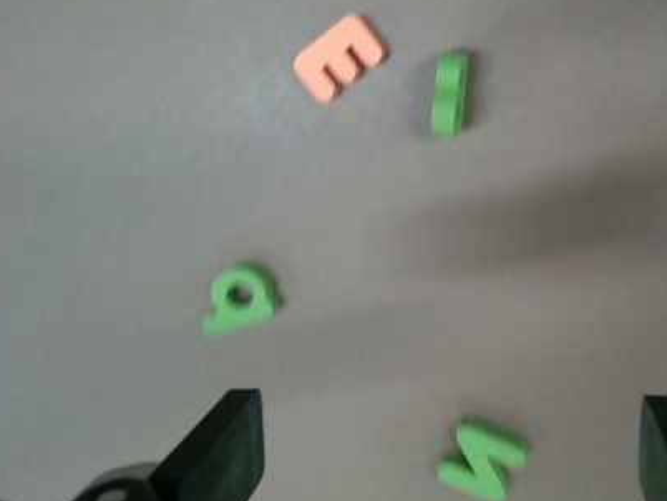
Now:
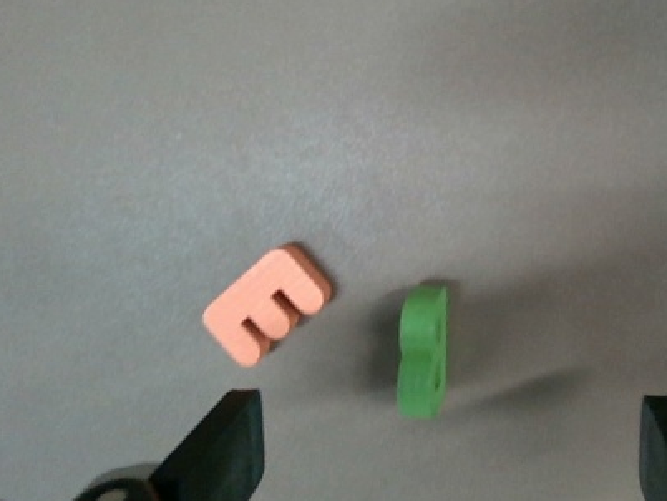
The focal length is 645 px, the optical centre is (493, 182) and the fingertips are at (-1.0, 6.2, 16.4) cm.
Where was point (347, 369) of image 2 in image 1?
[393, 112]
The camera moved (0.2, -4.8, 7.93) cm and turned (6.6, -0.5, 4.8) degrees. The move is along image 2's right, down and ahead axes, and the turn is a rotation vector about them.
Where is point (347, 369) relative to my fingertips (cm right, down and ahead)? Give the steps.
Match in image 1: (393, 112)
Lens distortion: small
With the camera's turn undone = (393, 112) rotated by (-6.6, 0.5, -4.8) degrees = (397, 195)
Parallax in y = 195 − 369 = -174 px
Pixels from centre = 195 − 182 = 13 px
Depth = (focal length × move down − pixels from centre × move ahead) ÷ parallax = (645 × (-4.8) − 13 × 7.93) ÷ (-174) = (-3096 − 103.09) ÷ (-174) = -3199.09 ÷ (-174) = 18.4 cm
Right of the camera = (x − centre x) × depth ÷ focal length = (347 − 493) × 18.4 ÷ 645 = -4.2 cm
Down from the camera = (y − centre y) × depth ÷ focal length = (369 − 182) × 18.4 ÷ 645 = 5.3 cm
Offset = (right, down, depth) − fingertips = (-4.2, 5.3, 18.4) − (-1.0, 6.2, 16.4) = (-3.2, -0.9, 2.0) cm
Would the fingertips close on that exact spot? no
